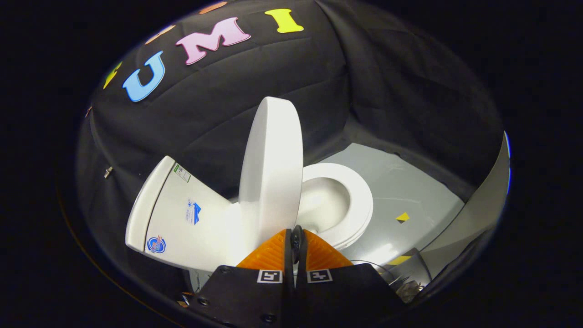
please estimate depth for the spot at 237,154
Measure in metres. 0.818 metres.
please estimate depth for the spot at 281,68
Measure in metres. 0.582 metres.
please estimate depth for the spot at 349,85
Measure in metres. 0.784 metres.
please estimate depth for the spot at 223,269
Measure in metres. 0.063 metres.
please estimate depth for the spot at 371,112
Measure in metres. 0.825 metres.
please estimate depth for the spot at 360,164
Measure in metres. 0.873 metres.
